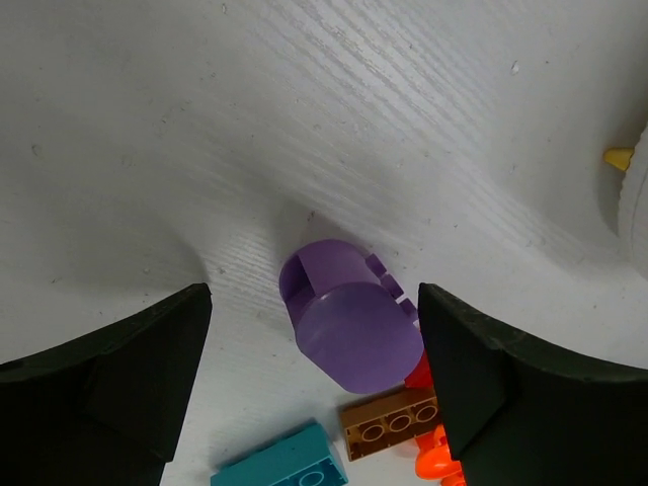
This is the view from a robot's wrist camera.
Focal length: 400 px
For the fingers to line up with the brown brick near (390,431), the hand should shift 4.2 centimeters right.
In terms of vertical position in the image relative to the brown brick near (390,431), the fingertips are further up.
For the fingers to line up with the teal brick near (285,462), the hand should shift 1.5 centimeters left.
